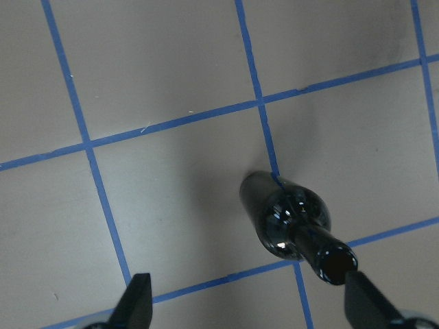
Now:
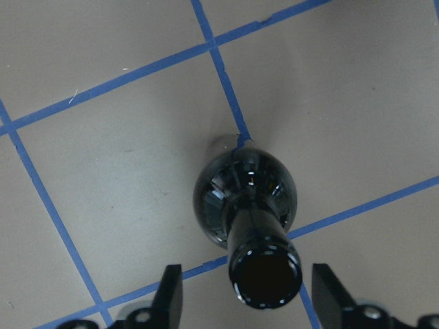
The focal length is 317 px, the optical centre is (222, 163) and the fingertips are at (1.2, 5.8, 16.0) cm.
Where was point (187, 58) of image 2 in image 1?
[240, 110]
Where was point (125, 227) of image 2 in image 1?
[168, 239]
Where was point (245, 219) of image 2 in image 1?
[311, 232]
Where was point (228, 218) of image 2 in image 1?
[290, 232]
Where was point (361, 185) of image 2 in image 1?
[361, 223]
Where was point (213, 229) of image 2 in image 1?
[271, 239]
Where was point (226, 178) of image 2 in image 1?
[283, 206]
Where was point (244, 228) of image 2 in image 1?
[313, 237]
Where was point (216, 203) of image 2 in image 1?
[275, 222]
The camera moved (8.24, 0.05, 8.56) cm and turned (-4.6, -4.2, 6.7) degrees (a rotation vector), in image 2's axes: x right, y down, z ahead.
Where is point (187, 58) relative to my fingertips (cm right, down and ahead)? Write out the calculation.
In image 1: (240, 110)
Lens distortion: small
Corrected for the turn = (240, 110) rotated by (4.6, 4.2, -6.7) degrees = (256, 80)
Shift in x = 256 − 187 = 69 px
Pixels from centre = 256 − 222 = 34 px
Depth = (focal length × move right − pixels from centre × move ahead) ÷ shift = (317 × 8.24 − 34 × 8.56) ÷ 69 = (2612.08 − 291.04) ÷ 69 = 2321.04 ÷ 69 = 33.6 cm
Right of the camera = (x − centre x) × depth ÷ focal length = (187 − 222) × 33.6 ÷ 317 = -3.7 cm
Down from the camera = (y − centre y) × depth ÷ focal length = (58 − 163) × 33.6 ÷ 317 = -11.1 cm
From the fingertips = (right, down, depth) − fingertips = (-3.7, -11.1, 33.6) − (1.2, 5.8, 16.0) = (-4.9, -16.9, 17.6) cm
If I closed now, would that point be between the fingertips? no
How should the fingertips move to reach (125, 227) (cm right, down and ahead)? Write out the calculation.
In image 1: (168, 239)
Lens distortion: small
Corrected for the turn = (168, 239) rotated by (4.6, 4.2, -6.7) degrees = (200, 216)
Shift in x = 200 − 125 = 75 px
Pixels from centre = 200 − 222 = -22 px
Depth = (focal length × move right − pixels from centre × move ahead) ÷ shift = (317 × 8.24 − (-22) × 8.56) ÷ 75 = (2612.08 − (-188.32)) ÷ 75 = 2800.4 ÷ 75 = 37.3 cm
Right of the camera = (x − centre x) × depth ÷ focal length = (125 − 222) × 37.3 ÷ 317 = -11.4 cm
Down from the camera = (y − centre y) × depth ÷ focal length = (227 − 163) × 37.3 ÷ 317 = 7.5 cm
From the fingertips = (right, down, depth) − fingertips = (-11.4, 7.5, 37.3) − (1.2, 5.8, 16.0) = (-12.6, 1.7, 21.3) cm
If I closed now, would that point be between the fingertips? no
